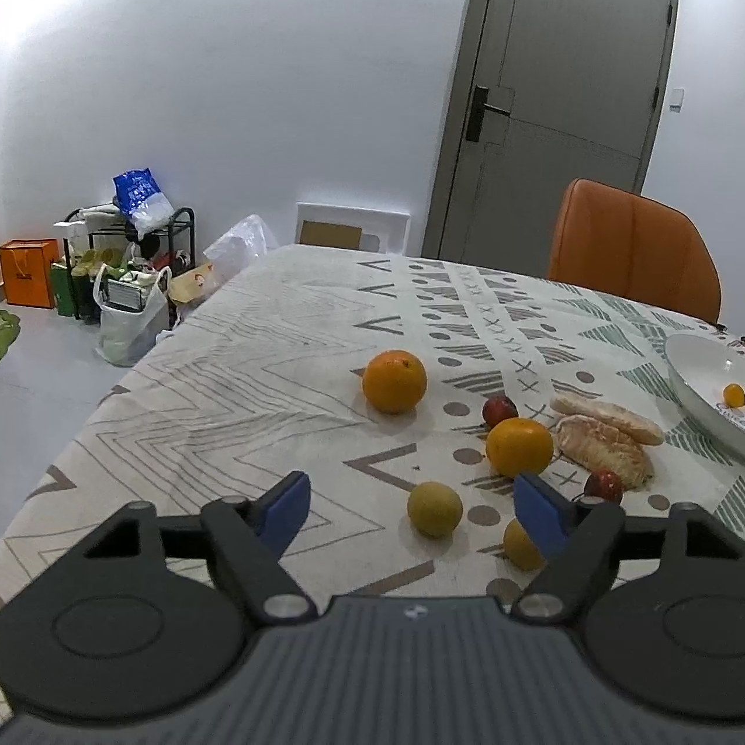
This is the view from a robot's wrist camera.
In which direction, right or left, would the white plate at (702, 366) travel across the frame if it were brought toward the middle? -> left
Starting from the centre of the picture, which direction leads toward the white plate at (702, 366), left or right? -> right
